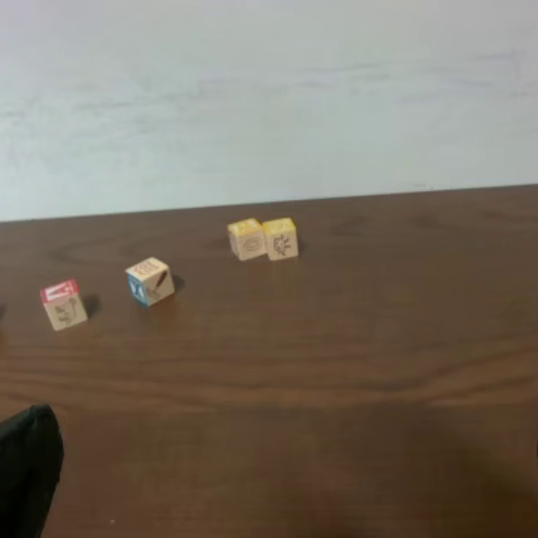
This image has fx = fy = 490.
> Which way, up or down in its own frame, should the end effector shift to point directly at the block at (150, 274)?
down
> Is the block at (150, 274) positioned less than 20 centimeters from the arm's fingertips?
nope
